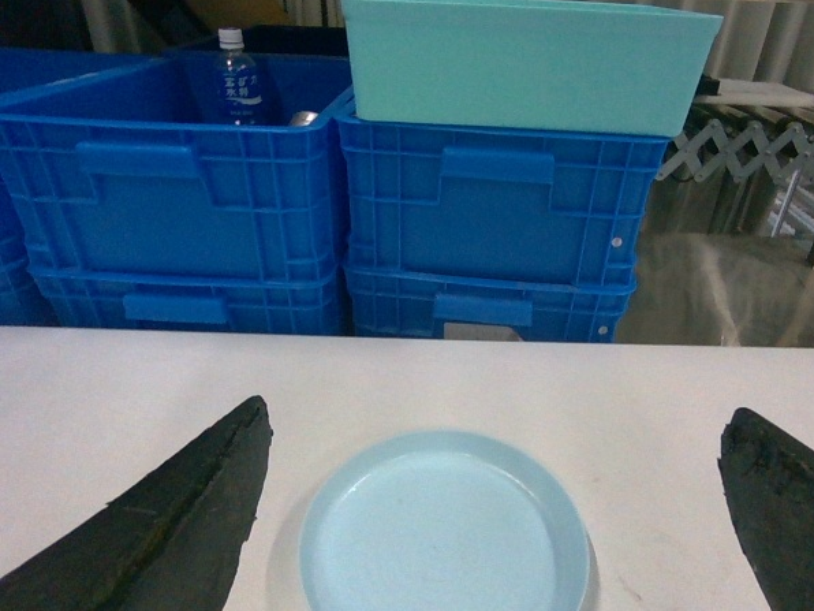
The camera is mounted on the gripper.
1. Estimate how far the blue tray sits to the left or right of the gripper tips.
0.011 meters left
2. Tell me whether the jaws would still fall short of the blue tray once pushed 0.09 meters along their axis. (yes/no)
Yes
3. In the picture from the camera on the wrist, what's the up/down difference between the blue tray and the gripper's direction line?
0.256 meters down
